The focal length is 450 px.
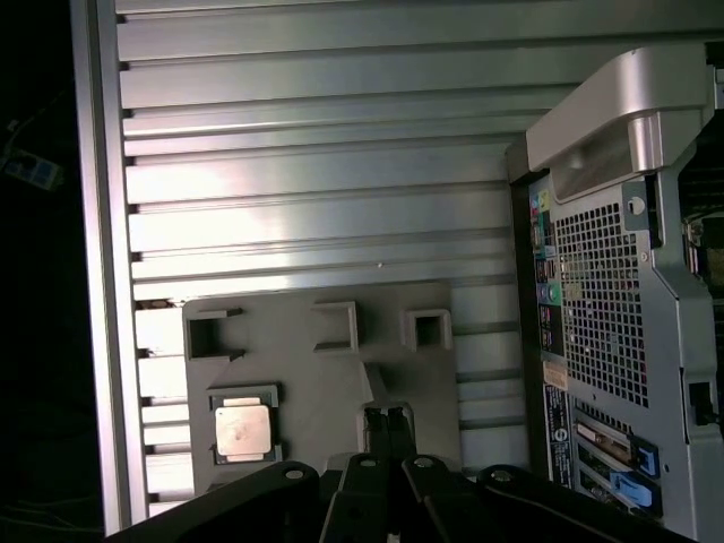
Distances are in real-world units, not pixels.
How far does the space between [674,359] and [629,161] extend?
0.325 feet

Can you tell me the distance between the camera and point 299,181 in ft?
1.218

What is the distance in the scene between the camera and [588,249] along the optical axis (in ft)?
0.912

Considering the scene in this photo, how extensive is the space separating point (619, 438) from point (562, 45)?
1.027 feet

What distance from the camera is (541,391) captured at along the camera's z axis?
0.356 meters

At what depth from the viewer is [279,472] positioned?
108 millimetres

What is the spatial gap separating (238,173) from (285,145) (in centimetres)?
4.6

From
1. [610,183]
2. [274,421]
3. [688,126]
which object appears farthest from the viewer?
[274,421]

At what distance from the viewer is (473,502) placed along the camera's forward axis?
0.090 m

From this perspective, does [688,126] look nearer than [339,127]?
Yes

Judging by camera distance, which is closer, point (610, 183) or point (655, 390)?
point (655, 390)

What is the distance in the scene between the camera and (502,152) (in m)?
0.374

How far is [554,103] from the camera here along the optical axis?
0.375 m

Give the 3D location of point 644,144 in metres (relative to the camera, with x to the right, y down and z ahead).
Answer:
(0.137, -0.066, 0.214)

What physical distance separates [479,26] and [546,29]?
0.058m

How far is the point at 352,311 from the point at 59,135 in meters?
1.250

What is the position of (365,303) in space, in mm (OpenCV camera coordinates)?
(5, 19, 367)

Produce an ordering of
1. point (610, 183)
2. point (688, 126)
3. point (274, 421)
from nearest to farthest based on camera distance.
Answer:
point (688, 126), point (610, 183), point (274, 421)

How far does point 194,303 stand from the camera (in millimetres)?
364

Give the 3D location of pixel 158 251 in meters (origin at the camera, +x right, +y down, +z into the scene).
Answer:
(-0.167, -0.024, 0.371)

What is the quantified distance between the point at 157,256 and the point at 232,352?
10.6 cm

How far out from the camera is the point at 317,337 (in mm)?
364

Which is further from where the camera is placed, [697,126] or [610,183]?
[610,183]
